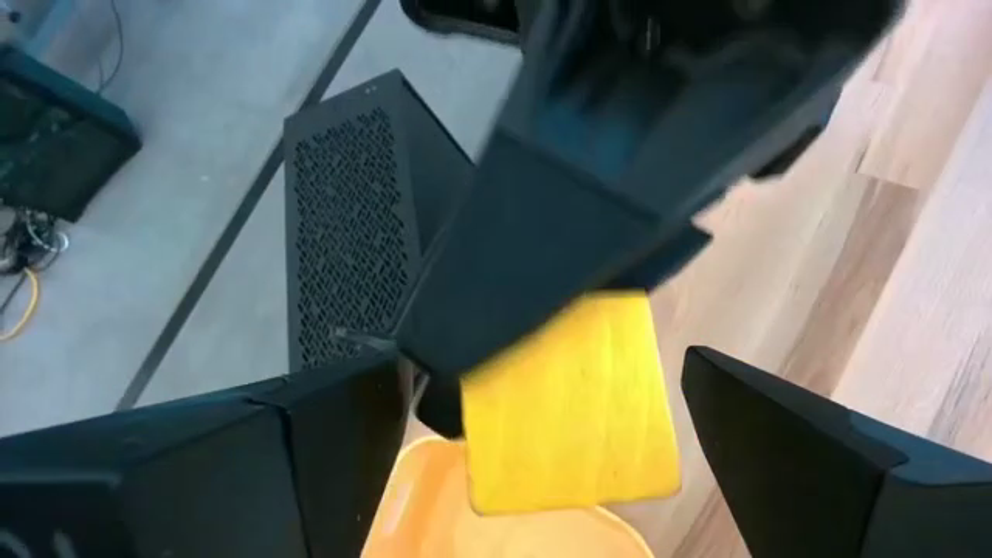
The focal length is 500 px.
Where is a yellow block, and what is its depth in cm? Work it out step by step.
Pixel: (569, 433)
Edge pixels: (464, 415), (664, 390)
Span in the image = sqrt((664 - 464)^2 + (415 - 390)^2) = 202 px
Actual span: about 3.6 cm
Depth = focal length * actual span / span in the image = 500 * 3.6 / 202 = 8.9 cm
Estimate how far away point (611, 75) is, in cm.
8.7
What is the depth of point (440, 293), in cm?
8.3
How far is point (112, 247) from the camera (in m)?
1.92
